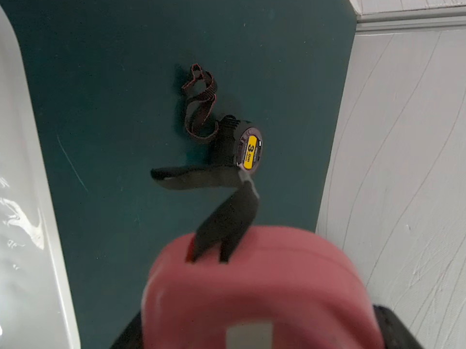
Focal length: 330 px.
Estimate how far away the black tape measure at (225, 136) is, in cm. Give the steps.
True size ~ 10.9 cm
Opposite edges: (182, 85), (254, 170)
Size in the image = sqrt((254 - 182)**2 + (170 - 85)**2) = 111 px
Distance from the camera = focal length * true size / size in the image = 330 * 10.9 / 111 = 32.4 cm
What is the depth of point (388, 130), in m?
0.621
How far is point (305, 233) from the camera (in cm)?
8.0
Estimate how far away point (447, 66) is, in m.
0.606
